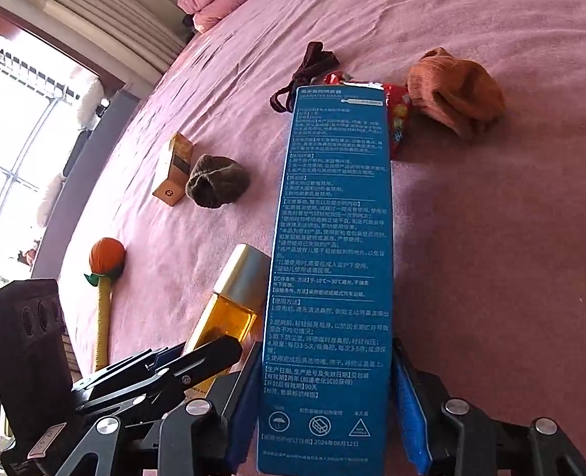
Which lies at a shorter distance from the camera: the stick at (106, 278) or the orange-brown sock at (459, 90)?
The orange-brown sock.

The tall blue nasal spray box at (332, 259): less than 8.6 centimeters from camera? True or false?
False.

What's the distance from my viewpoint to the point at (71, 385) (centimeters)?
About 15.3 centimeters.

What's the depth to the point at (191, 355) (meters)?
About 0.162 meters.

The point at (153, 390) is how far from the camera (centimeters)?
About 13.6 centimeters.

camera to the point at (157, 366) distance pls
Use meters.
About 0.187 meters.

